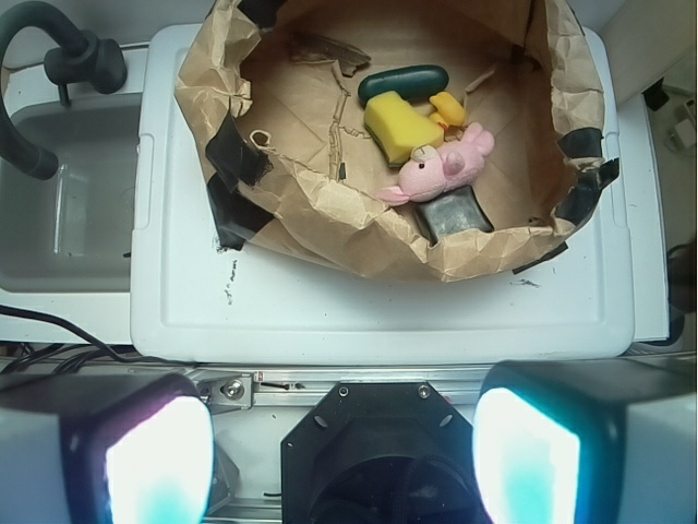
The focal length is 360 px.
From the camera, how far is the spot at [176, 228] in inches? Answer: About 12.0 inches
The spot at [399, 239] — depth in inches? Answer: About 7.4 inches
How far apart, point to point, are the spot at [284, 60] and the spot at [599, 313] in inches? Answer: About 13.1 inches
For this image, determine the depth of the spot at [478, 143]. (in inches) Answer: About 10.5 inches
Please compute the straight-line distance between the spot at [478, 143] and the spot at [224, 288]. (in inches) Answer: About 9.1 inches
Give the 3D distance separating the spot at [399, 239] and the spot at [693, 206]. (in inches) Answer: About 11.6 inches
